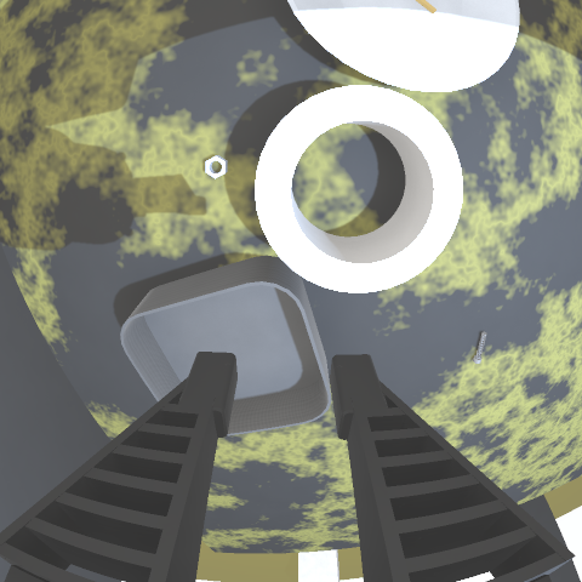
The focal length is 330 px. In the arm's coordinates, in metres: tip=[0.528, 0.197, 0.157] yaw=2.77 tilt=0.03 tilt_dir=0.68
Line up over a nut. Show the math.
Nut: pixel (210, 166)
Spot straight below the gripper: (288, 248)
Gap right in the image ≈ -0.050 m
Gap up in the image ≈ 0.040 m
Image right, in the arm's axes = (cos(yaw), sin(yaw)) = (cos(2.77), sin(2.77)) = (-0.932, 0.363)
Image up, in the arm's axes = (-sin(yaw), cos(yaw)) = (-0.363, -0.932)
Move = gap right × image right + gap up × image up = -0.050 × (-0.932, 0.363) + 0.040 × (-0.363, -0.932) = (0.032, -0.055) m
New position = tip + move = (0.528, 0.197) + (0.032, -0.055) = (0.560, 0.142) m
Length of the move = √(0.032² + (-0.055)²) = 0.064 m
Lined up to begin with (within 0.02 m)? 0.064 ≥ 0.02, so no
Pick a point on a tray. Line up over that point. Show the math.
Tray: pixel (241, 330)
Spot straight below the gripper: (288, 248)
Gap right in the image ≈ -0.034 m
Gap up in the image ≈ -0.083 m
Image right, in the arm's axes = (cos(yaw), sin(yaw)) = (cos(2.77), sin(2.77)) = (-0.932, 0.363)
Image up, in the arm's axes = (-sin(yaw), cos(yaw)) = (-0.363, -0.932)
Move = gap right × image right + gap up × image up = -0.034 × (-0.932, 0.363) + (-0.083) × (-0.363, -0.932) = (0.062, 0.065) m
New position = tip + move = (0.528, 0.197) + (0.062, 0.065) = (0.590, 0.262) m
Length of the move = √(0.062² + 0.065²) = 0.090 m
Lined up to begin with (within 0.02 m)? 0.090 ≥ 0.02, so no
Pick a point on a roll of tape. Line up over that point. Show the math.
Roll of tape: pixel (405, 228)
Spot straight below the gripper: (288, 248)
Gap right in the image ≈ 0.070 m
Gap up in the image ≈ 0.009 m
Image right, in the arm's axes = (cos(yaw), sin(yaw)) = (cos(2.77), sin(2.77)) = (-0.932, 0.363)
Image up, in the arm's axes = (-sin(yaw), cos(yaw)) = (-0.363, -0.932)
Move = gap right × image right + gap up × image up = 0.070 × (-0.932, 0.363) + 0.009 × (-0.363, -0.932) = (-0.069, 0.017) m
New position = tip + move = (0.528, 0.197) + (-0.069, 0.017) = (0.459, 0.214) m
Length of the move = √((-0.069)² + 0.017²) = 0.071 m
Lined up to begin with (within 0.02 m)? 0.071 ≥ 0.02, so no
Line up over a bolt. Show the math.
Bolt: pixel (480, 347)
Spot straight below the gripper: (288, 248)
Gap right in the image ≈ 0.172 m
Gap up in the image ≈ -0.097 m
Image right, in the arm's axes = (cos(yaw), sin(yaw)) = (cos(2.77), sin(2.77)) = (-0.932, 0.363)
Image up, in the arm's axes = (-sin(yaw), cos(yaw)) = (-0.363, -0.932)
Move = gap right × image right + gap up × image up = 0.172 × (-0.932, 0.363) + (-0.097) × (-0.363, -0.932) = (-0.125, 0.153) m
New position = tip + move = (0.528, 0.197) + (-0.125, 0.153) = (0.403, 0.350) m
Length of the move = √((-0.125)² + 0.153²) = 0.198 m
Lined up to begin with (within 0.02 m)? 0.198 ≥ 0.02, so no
